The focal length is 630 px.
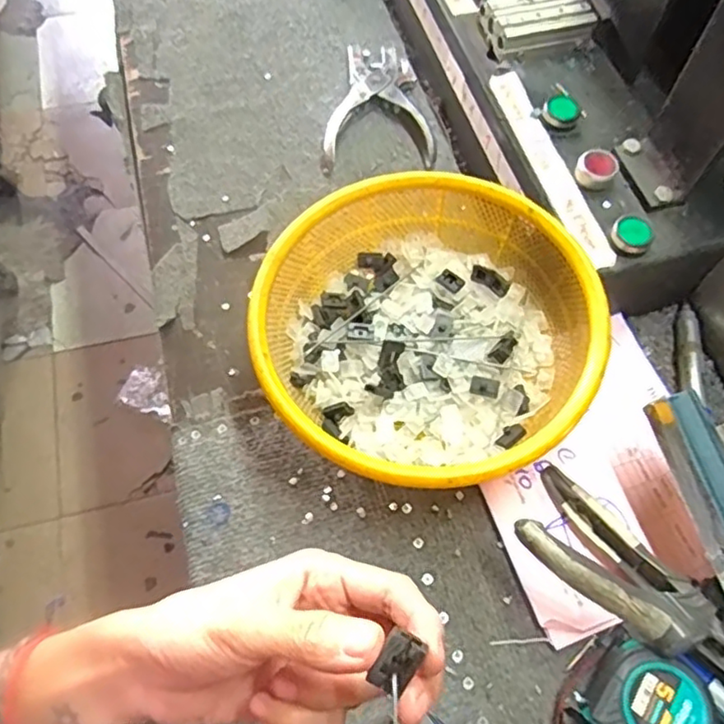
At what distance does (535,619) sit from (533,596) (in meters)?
0.014

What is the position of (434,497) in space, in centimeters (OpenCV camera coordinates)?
(5.1, 9.5, 44.3)

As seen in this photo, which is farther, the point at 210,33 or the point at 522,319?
the point at 210,33

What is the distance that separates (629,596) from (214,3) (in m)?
0.674

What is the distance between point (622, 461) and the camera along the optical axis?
45.4 centimetres

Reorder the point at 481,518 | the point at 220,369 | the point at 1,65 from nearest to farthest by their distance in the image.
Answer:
1. the point at 481,518
2. the point at 220,369
3. the point at 1,65

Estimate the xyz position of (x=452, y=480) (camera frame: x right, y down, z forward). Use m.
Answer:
(0.053, 0.069, 0.367)

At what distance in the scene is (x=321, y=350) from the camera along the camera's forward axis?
0.457 m

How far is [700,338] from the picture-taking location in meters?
0.485

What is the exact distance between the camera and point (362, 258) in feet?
1.642

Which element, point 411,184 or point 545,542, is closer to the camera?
point 545,542

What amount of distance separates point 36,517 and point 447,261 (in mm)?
1212

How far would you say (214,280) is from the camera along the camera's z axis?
52.0 centimetres

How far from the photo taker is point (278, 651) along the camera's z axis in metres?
0.211

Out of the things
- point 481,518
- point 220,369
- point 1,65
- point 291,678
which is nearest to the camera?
point 291,678

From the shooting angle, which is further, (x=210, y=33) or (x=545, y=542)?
(x=210, y=33)

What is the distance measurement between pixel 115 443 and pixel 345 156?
1.076m

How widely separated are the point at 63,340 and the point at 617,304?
138.2 centimetres

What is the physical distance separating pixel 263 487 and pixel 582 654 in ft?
0.769

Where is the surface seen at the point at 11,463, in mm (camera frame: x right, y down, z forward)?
(-771, 224, 1385)

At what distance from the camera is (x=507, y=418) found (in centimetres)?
43.8

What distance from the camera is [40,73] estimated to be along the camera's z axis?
6.110ft

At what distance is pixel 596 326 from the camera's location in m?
0.404
